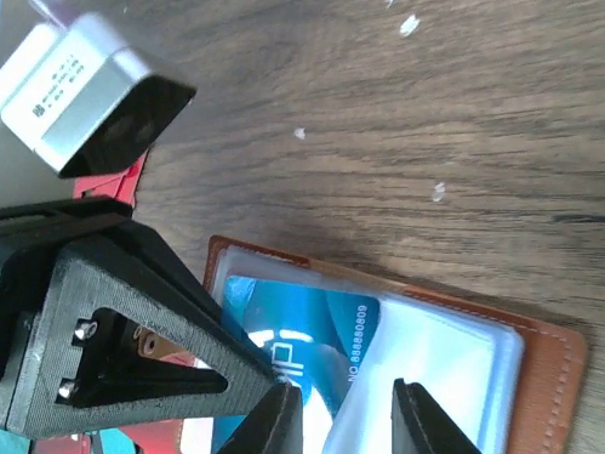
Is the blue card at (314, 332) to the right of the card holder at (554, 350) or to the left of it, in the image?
left
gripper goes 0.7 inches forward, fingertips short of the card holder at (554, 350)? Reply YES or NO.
YES
